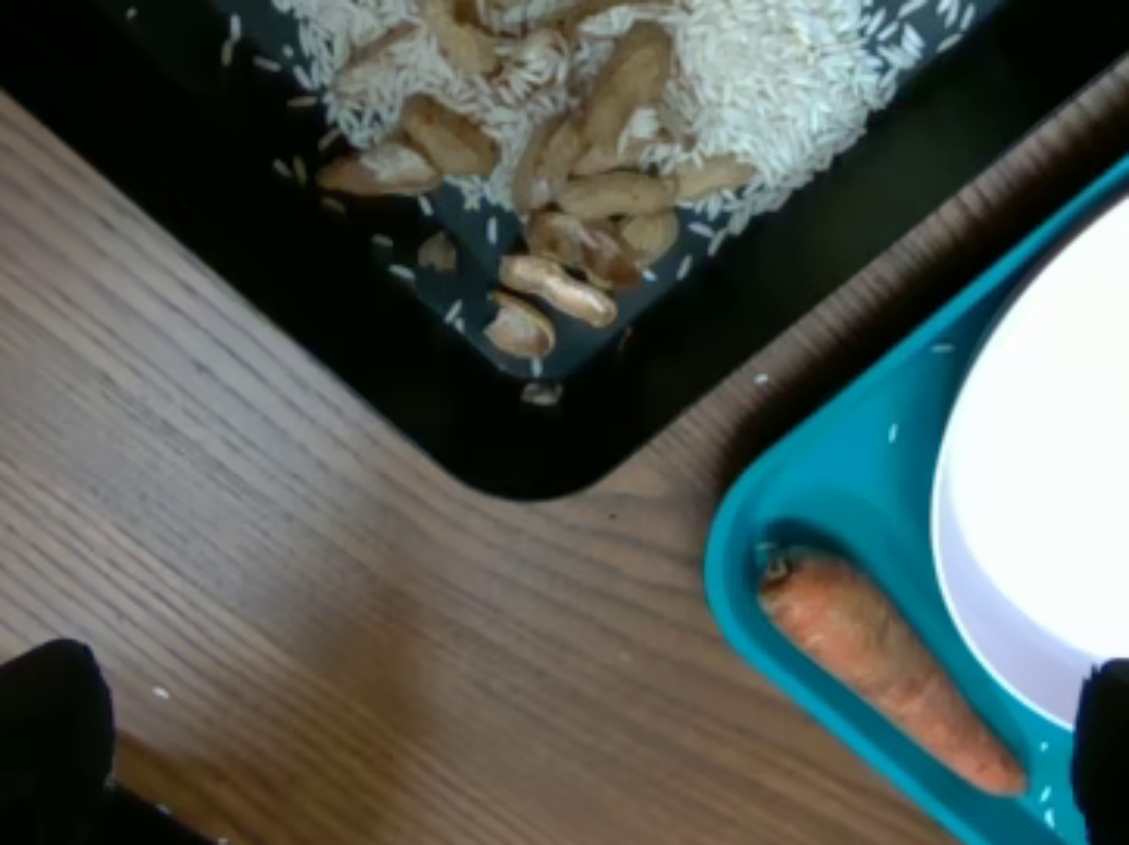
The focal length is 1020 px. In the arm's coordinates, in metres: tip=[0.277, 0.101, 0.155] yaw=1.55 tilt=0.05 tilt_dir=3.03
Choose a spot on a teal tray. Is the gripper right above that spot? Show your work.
Teal tray: pixel (1002, 272)
Where the gripper would land: (590, 228)
Gap right in the picture ≈ 0.094 m
Gap up in the picture ≈ -0.008 m
Picture right, in the arm's axes = (cos(yaw), sin(yaw)) = (cos(1.55), sin(1.55)) = (0.021, 1.000)
Picture up, in the arm's axes = (-sin(yaw), cos(yaw)) = (-1.000, 0.021)
Move = gap right × picture right + gap up × picture up = 0.094 × (0.021, 1.000) + (-0.008) × (-1.000, 0.021) = (0.010, 0.094) m
New position = tip + move = (0.277, 0.101) + (0.010, 0.094) = (0.287, 0.195) m
Length of the move = √(0.010² + 0.094²) = 0.095 m
Lined up (within 0.02 m)? 0.095 ≥ 0.02, so no
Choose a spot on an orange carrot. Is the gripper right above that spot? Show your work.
Orange carrot: pixel (890, 681)
Where the gripper would land: (590, 228)
Gap right in the picture ≈ 0.080 m
Gap up in the picture ≈ -0.119 m
Picture right, in the arm's axes = (cos(yaw), sin(yaw)) = (cos(1.55), sin(1.55)) = (0.021, 1.000)
Picture up, in the arm's axes = (-sin(yaw), cos(yaw)) = (-1.000, 0.021)
Move = gap right × picture right + gap up × picture up = 0.080 × (0.021, 1.000) + (-0.119) × (-1.000, 0.021) = (0.121, 0.078) m
New position = tip + move = (0.277, 0.101) + (0.121, 0.078) = (0.398, 0.179) m
Length of the move = √(0.121² + 0.078²) = 0.144 m
Lined up (within 0.02 m)? 0.144 ≥ 0.02, so no
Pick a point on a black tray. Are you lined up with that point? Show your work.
Black tray: pixel (95, 57)
Where the gripper would land: (590, 228)
Gap right in the picture ≈ -0.108 m
Gap up in the picture ≈ 0.039 m
Picture right, in the arm's axes = (cos(yaw), sin(yaw)) = (cos(1.55), sin(1.55)) = (0.021, 1.000)
Picture up, in the arm's axes = (-sin(yaw), cos(yaw)) = (-1.000, 0.021)
Move = gap right × picture right + gap up × picture up = -0.108 × (0.021, 1.000) + 0.039 × (-1.000, 0.021) = (-0.041, -0.107) m
New position = tip + move = (0.277, 0.101) + (-0.041, -0.107) = (0.236, -0.006) m
Length of the move = √((-0.041)² + (-0.107)²) = 0.115 m
Lined up (within 0.02 m)? 0.115 ≥ 0.02, so no
